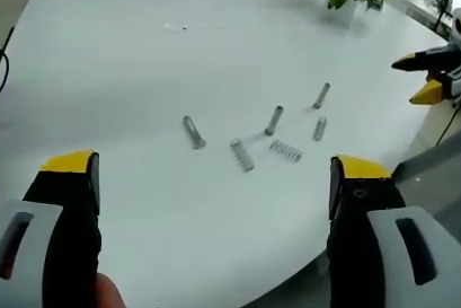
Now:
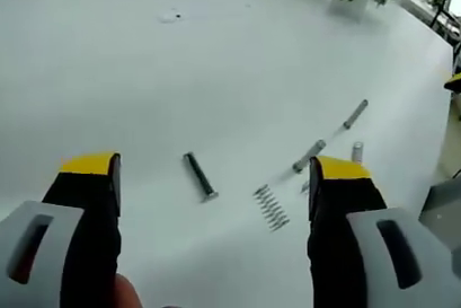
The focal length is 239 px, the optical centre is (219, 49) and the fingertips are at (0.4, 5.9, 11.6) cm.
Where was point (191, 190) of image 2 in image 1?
[186, 142]
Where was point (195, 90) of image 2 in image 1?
[195, 81]
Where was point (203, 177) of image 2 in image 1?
[195, 135]
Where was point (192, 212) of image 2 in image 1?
[186, 159]
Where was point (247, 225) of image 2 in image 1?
[226, 168]
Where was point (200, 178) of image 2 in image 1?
[193, 136]
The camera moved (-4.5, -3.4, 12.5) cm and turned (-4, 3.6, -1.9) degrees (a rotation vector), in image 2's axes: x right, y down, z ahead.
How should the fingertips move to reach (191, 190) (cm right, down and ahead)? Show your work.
Match in image 1: (186, 142)
Lens distortion: too large to triangulate
Depth by eye ≈ 21.7 cm
Right of the camera ≈ -3.0 cm
Down from the camera ≈ 14.7 cm
From the fingertips = (right, down, depth) - fingertips = (-3.0, 14.7, 21.7) - (0.4, 5.9, 11.6) = (-3.4, 8.8, 10.1) cm
Would closing now pinch that exact spot? no
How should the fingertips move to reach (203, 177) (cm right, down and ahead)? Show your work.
Match in image 1: (195, 135)
Lens distortion: too large to triangulate
Depth by eye ≈ 22.4 cm
Right of the camera ≈ -1.7 cm
Down from the camera ≈ 13.4 cm
From the fingertips = (right, down, depth) - fingertips = (-1.7, 13.4, 22.4) - (0.4, 5.9, 11.6) = (-2.1, 7.5, 10.8) cm
Would closing now pinch that exact spot? no
